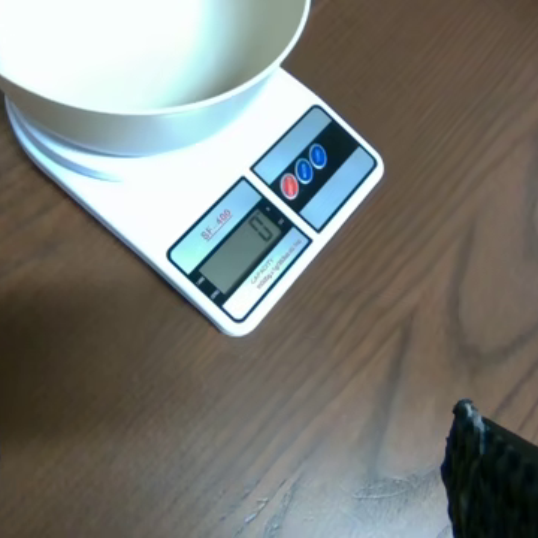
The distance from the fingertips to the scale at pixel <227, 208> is 19 cm.
